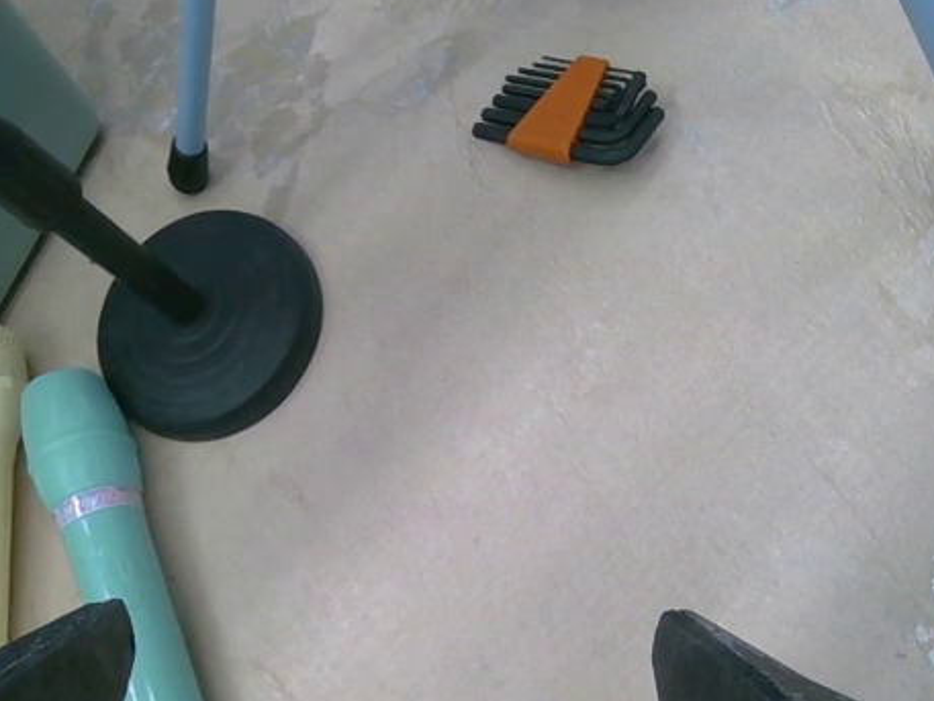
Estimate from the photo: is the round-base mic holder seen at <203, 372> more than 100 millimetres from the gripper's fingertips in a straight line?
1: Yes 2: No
1
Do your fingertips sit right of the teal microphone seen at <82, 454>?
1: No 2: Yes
2
